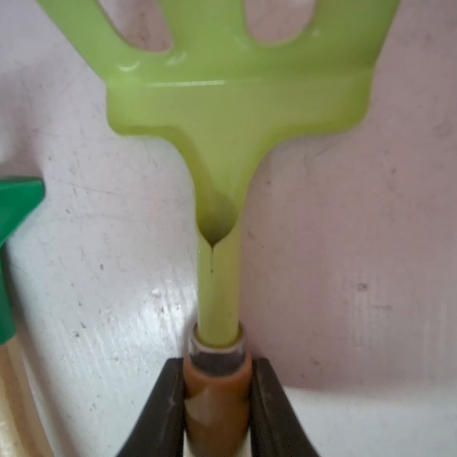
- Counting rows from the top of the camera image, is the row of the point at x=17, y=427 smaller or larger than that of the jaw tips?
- larger
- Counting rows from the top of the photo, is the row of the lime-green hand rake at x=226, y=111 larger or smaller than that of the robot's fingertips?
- smaller
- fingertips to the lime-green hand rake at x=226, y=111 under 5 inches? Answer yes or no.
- yes
